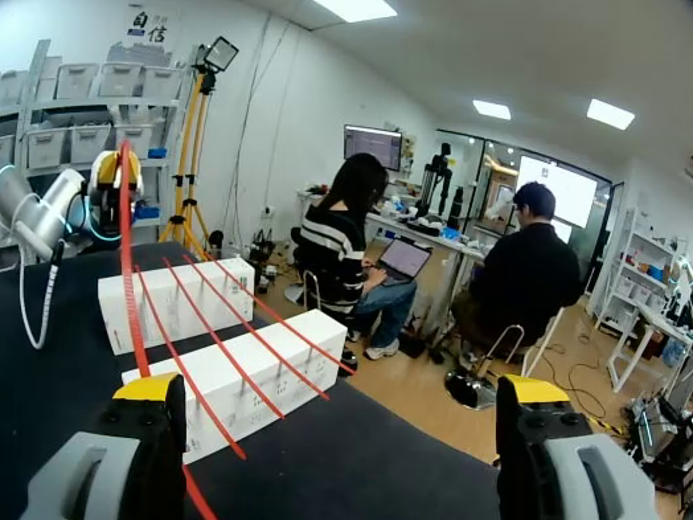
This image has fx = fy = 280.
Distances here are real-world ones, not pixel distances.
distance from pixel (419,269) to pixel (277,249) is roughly 202 centimeters
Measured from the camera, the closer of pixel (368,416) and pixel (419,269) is pixel (368,416).
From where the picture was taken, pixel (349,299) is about 121 centimeters away.
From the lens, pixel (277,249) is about 311 centimeters away.
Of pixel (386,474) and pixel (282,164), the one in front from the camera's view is pixel (386,474).
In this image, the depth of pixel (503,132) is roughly 454 centimeters.
